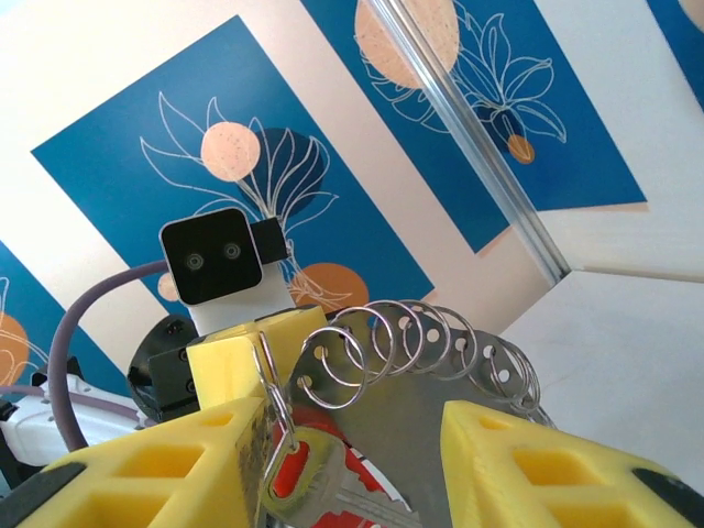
The small key at 326,488: how do the jaws need to move on all three axes to get there? Report lengths in centimetres. Leave out the unit. Use signs: + is left and down and forward. (0.8, 3.9, 1.1)
